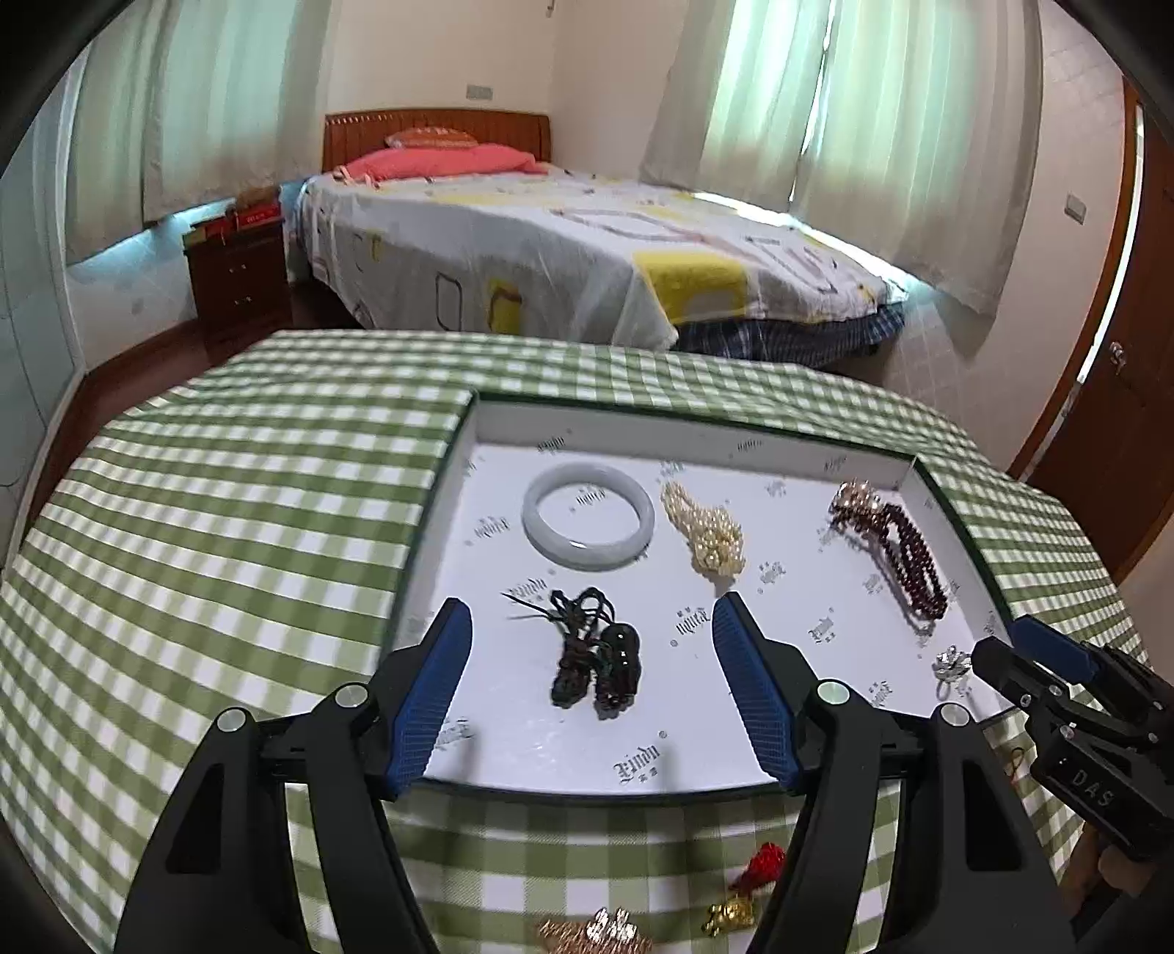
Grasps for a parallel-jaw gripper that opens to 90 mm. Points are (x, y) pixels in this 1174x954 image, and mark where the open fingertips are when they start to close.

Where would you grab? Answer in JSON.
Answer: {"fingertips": [[668, 537], [749, 542]]}

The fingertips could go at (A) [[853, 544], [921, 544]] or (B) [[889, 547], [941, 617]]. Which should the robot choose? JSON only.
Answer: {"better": "A", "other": "finger_hits_object"}

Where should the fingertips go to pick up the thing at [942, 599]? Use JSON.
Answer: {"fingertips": [[858, 557], [939, 565]]}

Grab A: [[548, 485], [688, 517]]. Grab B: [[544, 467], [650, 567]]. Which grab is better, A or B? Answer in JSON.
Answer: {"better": "B", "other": "finger_hits_object"}

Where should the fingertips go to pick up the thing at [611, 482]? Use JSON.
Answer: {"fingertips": [[506, 498], [671, 528]]}

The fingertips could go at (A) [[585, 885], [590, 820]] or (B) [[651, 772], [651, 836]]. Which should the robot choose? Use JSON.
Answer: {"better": "B", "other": "finger_hits_object"}

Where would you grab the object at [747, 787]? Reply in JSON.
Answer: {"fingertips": [[594, 836], [596, 771]]}

